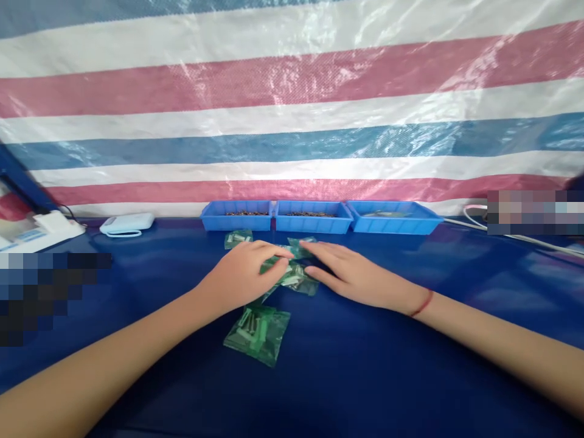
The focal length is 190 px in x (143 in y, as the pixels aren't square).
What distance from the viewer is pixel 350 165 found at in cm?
44.5

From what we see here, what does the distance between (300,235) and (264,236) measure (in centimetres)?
7.7

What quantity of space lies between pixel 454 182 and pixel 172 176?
624 mm

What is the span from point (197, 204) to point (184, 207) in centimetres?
3.6

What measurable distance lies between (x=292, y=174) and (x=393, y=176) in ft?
0.69

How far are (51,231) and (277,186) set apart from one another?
489 millimetres

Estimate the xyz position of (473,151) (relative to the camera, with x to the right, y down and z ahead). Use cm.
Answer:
(33.1, -16.7, 43.0)

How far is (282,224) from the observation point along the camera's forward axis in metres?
0.39

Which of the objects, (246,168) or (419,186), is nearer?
(246,168)

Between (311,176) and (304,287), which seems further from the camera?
(311,176)

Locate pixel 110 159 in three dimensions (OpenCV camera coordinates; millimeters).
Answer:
(-416, -184, 370)

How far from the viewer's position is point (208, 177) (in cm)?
43.2

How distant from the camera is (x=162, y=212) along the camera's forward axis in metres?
0.47

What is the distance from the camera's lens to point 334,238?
432mm

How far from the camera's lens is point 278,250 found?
9.78 inches

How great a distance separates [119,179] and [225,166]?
274 mm

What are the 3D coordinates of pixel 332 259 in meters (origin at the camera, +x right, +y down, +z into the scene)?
(0.054, 0.075, 0.285)

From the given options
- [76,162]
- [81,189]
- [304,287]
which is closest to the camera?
[304,287]

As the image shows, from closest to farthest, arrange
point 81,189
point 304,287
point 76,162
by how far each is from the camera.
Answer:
point 304,287, point 76,162, point 81,189

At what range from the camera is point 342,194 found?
0.48 metres

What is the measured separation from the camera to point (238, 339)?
0.651 ft

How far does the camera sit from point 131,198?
437 millimetres
